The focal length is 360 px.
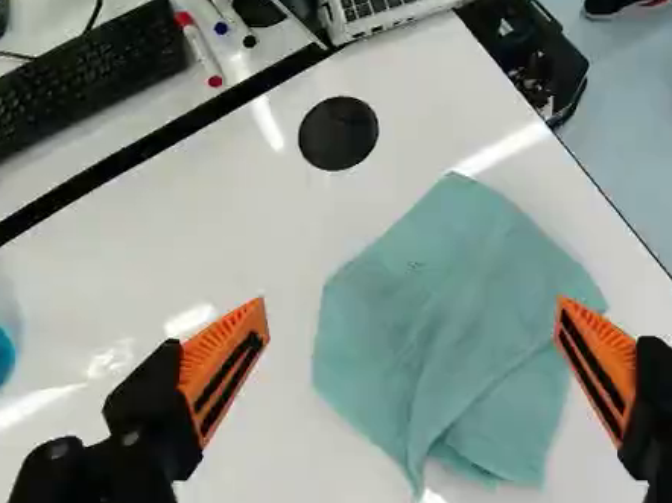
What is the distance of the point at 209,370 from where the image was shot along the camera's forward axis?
0.14 metres

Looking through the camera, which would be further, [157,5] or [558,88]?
[558,88]

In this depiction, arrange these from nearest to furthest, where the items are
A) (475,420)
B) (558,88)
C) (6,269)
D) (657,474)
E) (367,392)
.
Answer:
(657,474), (475,420), (367,392), (6,269), (558,88)

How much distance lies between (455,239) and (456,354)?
0.311ft

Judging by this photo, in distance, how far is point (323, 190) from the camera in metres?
0.39

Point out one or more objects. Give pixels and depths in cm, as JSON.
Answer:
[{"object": "green towel", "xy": [446, 348], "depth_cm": 27.8}, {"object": "desk", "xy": [180, 291], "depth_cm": 41.1}]

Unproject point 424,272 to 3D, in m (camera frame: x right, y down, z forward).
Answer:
(0.076, 0.018, 0.306)

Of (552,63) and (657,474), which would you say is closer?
(657,474)

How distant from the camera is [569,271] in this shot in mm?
273

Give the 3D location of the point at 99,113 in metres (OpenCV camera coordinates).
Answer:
(-0.285, -0.171, 0.493)

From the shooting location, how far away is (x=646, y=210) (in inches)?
36.56

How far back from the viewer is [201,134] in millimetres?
447

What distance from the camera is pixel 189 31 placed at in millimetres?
463

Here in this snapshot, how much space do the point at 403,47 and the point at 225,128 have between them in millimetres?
224

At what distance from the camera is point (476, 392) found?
0.27 metres

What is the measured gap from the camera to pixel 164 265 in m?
0.42

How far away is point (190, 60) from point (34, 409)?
41.4 cm

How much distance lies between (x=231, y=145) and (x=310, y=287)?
19.2 cm
